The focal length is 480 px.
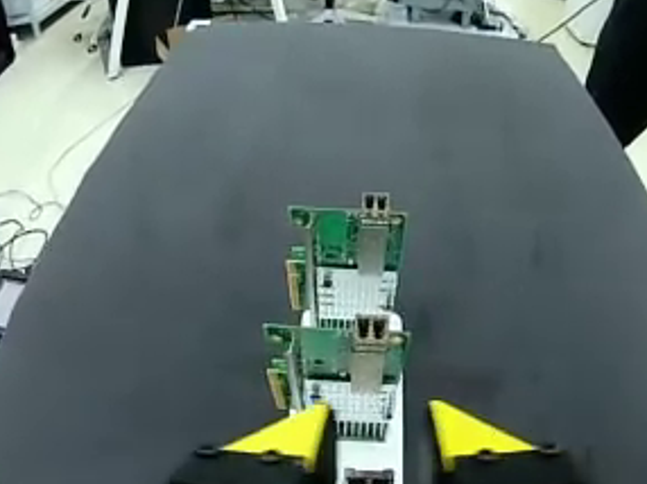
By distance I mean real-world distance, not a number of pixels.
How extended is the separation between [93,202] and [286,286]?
25.8cm

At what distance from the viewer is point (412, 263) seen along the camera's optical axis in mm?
417

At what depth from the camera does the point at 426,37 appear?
741 mm

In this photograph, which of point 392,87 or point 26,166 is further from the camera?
point 26,166

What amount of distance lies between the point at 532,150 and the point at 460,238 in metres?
0.185

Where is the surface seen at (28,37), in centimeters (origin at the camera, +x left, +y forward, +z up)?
(239.9, 300.7, 156.5)

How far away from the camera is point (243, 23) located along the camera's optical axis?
0.805 meters

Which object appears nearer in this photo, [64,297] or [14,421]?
[14,421]

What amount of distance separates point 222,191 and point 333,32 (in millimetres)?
417

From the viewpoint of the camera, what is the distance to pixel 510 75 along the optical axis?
0.654 metres

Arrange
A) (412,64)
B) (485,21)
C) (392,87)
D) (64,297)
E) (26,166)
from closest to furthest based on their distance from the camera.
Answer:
(64,297)
(392,87)
(412,64)
(26,166)
(485,21)

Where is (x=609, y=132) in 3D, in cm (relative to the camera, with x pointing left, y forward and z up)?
(-38.3, 55.3, 15.1)

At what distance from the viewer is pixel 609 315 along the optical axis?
1.186ft

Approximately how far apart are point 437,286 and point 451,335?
5.1 cm

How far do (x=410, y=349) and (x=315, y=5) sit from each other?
2551 millimetres

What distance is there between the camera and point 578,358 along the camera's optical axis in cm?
33.8

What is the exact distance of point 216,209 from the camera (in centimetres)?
47.7

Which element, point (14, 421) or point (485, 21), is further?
point (485, 21)

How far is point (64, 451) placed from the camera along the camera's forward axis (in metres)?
0.306

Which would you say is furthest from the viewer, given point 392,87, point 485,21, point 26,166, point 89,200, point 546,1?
point 546,1

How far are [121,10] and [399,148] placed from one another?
225.9cm

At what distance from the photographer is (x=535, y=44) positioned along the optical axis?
0.746 m

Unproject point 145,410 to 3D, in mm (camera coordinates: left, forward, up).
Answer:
(138, 332, -126)
